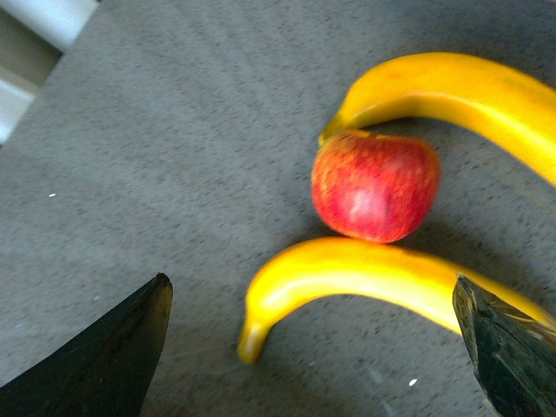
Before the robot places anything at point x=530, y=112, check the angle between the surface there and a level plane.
12 degrees
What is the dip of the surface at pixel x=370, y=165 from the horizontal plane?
9 degrees
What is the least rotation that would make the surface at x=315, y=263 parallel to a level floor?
6 degrees
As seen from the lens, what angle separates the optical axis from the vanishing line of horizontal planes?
66 degrees
